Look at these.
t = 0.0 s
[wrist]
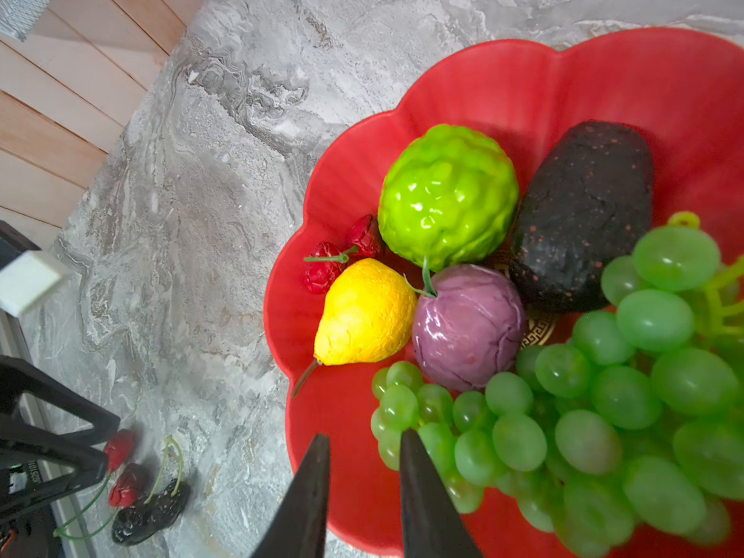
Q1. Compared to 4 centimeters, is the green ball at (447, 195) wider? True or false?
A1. true

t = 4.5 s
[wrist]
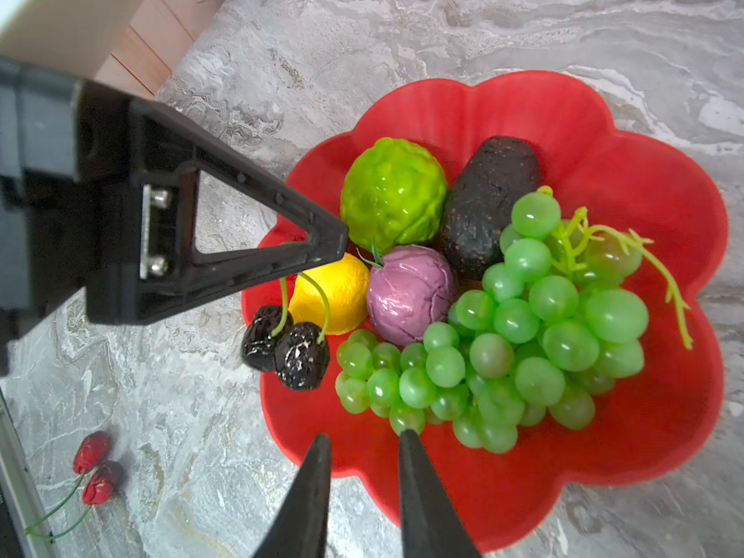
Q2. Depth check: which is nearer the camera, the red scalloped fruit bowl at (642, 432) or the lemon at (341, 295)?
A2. the red scalloped fruit bowl

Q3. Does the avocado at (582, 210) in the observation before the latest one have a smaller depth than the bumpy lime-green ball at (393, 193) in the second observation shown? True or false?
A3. true

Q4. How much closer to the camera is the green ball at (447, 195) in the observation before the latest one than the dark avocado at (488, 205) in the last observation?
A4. 3.1 centimeters

